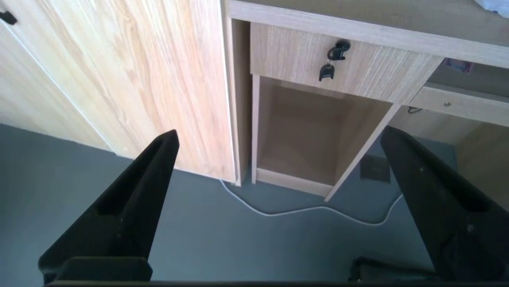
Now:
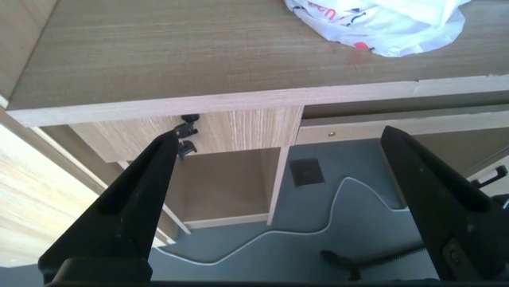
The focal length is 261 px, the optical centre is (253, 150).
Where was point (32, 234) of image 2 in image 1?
[156, 126]
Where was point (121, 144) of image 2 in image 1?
[273, 58]
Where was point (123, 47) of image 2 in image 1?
out of view
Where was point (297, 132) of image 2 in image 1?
[418, 92]
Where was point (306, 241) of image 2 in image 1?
[357, 227]
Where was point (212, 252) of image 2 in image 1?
[269, 205]
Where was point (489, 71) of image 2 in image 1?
out of view
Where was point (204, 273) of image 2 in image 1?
[258, 219]
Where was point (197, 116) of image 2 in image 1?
[348, 47]
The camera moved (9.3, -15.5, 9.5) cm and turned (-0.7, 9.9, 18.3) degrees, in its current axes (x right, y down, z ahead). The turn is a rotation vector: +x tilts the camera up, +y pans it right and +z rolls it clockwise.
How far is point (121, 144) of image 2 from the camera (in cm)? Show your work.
Same point in image 1: (273, 58)
Lens distortion: small
With the camera's turn undone = (273, 58) rotated by (0.7, -9.9, -18.3) degrees = (198, 59)
Shift in y = 59 − 144 = -85 px
Pixels from centre = 59 − 150 = -91 px
Depth = (focal length × move down − pixels from centre × move ahead) ÷ shift = (261 × (-15.5) − (-91) × 9.5) ÷ (-85) = (-4045.5 − (-864.5)) ÷ (-85) = -3181 ÷ (-85) = 37.4 cm
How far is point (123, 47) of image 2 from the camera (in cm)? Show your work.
Same point in image 1: out of view, so can't triangulate
Depth ≈ 29.9 cm
